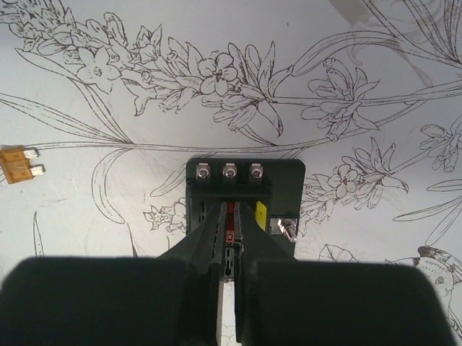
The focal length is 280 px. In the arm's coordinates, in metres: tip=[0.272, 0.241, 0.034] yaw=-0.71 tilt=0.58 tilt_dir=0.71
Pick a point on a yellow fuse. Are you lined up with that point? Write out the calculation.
Yellow fuse: pixel (15, 162)
Spot straight below the gripper: (219, 191)
Gap right in the picture ≈ -0.112 m
Gap up in the picture ≈ 0.023 m
Picture right, in the arm's axes = (cos(yaw), sin(yaw)) = (cos(-0.71), sin(-0.71)) = (0.758, -0.652)
Picture up, in the arm's axes = (-sin(yaw), cos(yaw)) = (0.652, 0.758)
Move = gap right × picture right + gap up × picture up = -0.112 × (0.758, -0.652) + 0.023 × (0.652, 0.758) = (-0.070, 0.090) m
New position = tip + move = (0.272, 0.241) + (-0.070, 0.090) = (0.202, 0.331) m
Distance to move = √((-0.070)² + 0.090²) = 0.114 m
Lined up (within 0.02 m)? 0.114 ≥ 0.02, so no
